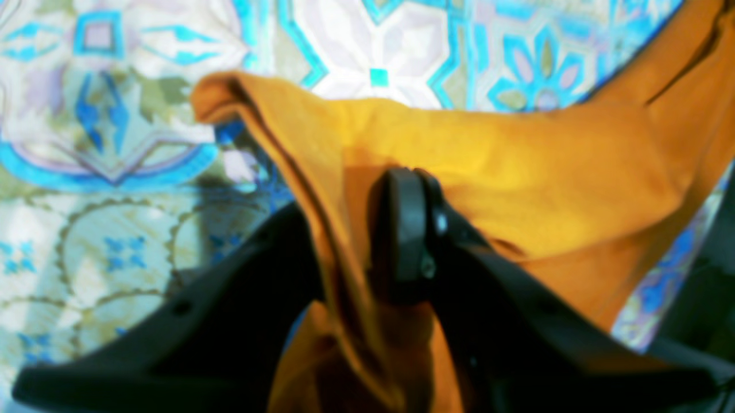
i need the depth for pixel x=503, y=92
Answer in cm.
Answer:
Maybe 13.6 centimetres.
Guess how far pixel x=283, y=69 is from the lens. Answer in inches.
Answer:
4.0 inches.
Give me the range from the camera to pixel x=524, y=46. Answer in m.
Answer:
Around 0.134 metres.
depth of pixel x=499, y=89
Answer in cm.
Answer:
Roughly 13.5 centimetres from the viewpoint.
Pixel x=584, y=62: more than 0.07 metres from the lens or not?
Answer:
Yes.
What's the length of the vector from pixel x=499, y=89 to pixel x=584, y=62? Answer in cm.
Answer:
Straight line: 5.0 centimetres.
